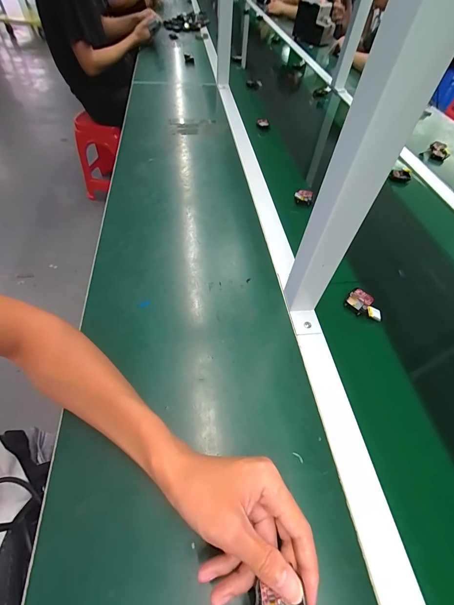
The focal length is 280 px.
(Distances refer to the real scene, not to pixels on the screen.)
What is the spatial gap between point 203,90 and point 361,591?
3.982ft

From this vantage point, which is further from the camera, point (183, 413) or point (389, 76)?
point (183, 413)

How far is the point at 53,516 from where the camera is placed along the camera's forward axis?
263 millimetres

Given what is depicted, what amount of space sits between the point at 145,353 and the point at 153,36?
1.447 meters

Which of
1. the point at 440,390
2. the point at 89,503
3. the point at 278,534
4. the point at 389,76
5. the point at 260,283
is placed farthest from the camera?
the point at 440,390

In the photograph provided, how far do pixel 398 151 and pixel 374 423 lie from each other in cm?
31.7

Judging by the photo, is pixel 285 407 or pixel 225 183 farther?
pixel 225 183

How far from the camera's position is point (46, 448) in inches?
16.82

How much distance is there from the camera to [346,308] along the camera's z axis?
428 mm

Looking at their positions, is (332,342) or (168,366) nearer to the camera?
(168,366)

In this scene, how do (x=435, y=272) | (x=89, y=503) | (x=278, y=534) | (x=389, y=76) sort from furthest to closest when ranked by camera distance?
(x=435, y=272), (x=89, y=503), (x=278, y=534), (x=389, y=76)

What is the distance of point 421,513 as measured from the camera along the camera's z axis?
11.75 inches

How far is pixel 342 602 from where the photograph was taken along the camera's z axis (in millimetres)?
237

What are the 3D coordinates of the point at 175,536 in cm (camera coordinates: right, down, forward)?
(-5.0, 22.9, 26.9)

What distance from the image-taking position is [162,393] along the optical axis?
337mm

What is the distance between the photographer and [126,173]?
626mm

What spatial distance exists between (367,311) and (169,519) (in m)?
0.368

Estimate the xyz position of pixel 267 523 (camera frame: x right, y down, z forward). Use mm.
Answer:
(35, 192, 239)

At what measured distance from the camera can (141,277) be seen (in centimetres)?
43.9

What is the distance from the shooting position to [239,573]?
0.220 m

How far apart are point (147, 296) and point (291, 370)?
0.236 meters

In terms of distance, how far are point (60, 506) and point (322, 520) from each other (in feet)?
0.837

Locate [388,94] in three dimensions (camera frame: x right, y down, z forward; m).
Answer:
(0.116, -0.149, 0.197)
